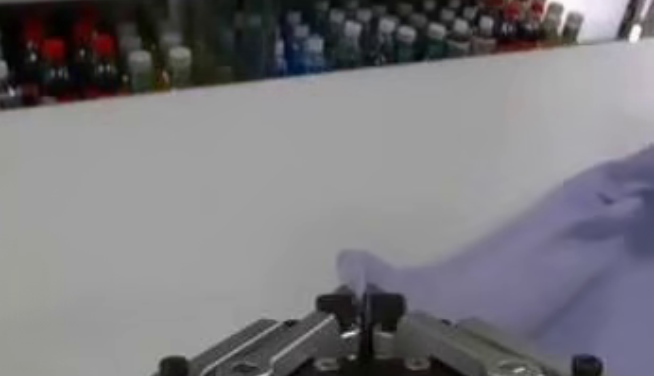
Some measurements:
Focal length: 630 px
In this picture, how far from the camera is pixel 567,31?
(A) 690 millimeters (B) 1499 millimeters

(B)

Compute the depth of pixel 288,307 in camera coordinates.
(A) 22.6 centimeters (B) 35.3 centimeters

(B)

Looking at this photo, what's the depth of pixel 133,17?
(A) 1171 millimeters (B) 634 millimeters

(A)

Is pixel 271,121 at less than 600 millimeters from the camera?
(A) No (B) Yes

(B)

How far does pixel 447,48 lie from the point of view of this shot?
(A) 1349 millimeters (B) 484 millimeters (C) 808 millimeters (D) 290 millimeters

(A)

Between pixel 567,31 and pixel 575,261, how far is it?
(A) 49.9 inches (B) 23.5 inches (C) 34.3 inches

(A)

